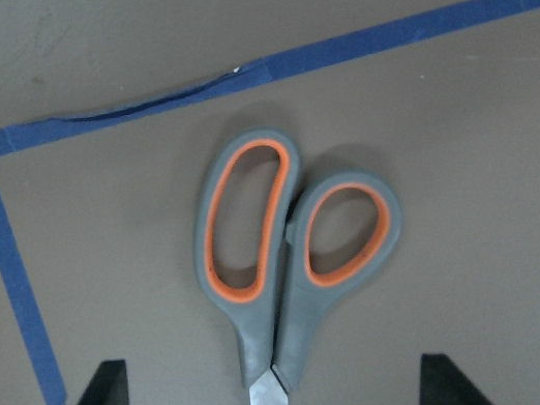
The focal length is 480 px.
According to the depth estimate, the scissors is 0.194 meters from the camera.
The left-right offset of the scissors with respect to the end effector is 0.003 meters to the right.
